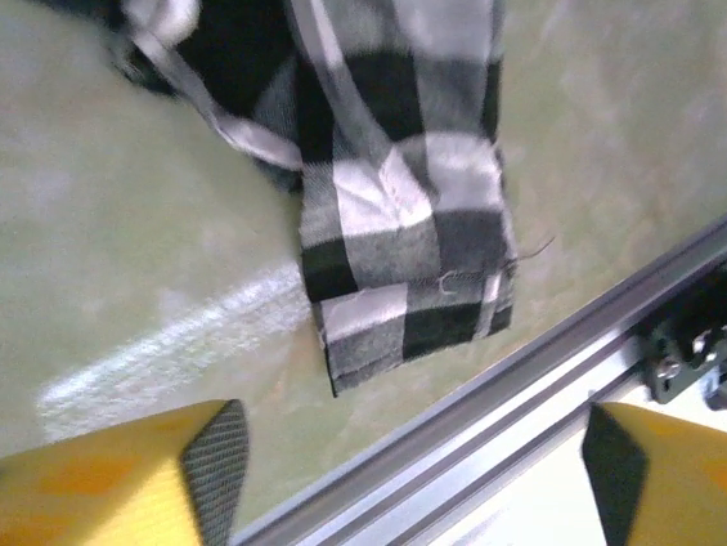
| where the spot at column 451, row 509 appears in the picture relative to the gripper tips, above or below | Below |
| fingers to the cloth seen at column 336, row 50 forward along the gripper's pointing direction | 11.8cm |
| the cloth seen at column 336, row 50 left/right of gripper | Left |
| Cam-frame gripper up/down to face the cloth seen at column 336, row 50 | Up |
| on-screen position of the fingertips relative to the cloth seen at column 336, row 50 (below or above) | Below |
